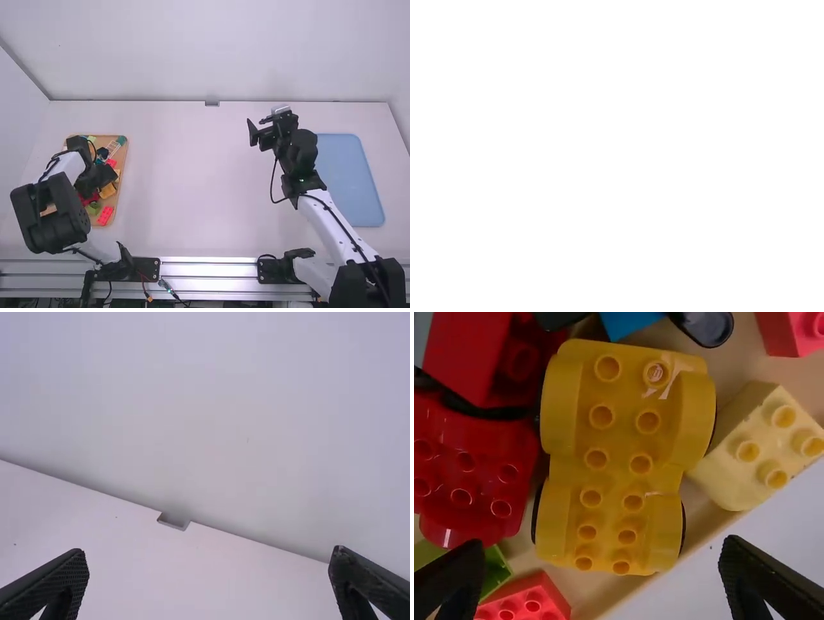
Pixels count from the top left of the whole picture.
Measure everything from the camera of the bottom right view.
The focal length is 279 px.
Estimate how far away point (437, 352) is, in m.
0.09
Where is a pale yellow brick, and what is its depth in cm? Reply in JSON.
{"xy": [767, 445], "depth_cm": 10.1}
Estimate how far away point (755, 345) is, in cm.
10.8
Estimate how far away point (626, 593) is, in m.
0.14
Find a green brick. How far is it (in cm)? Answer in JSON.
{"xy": [494, 570], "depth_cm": 13.8}
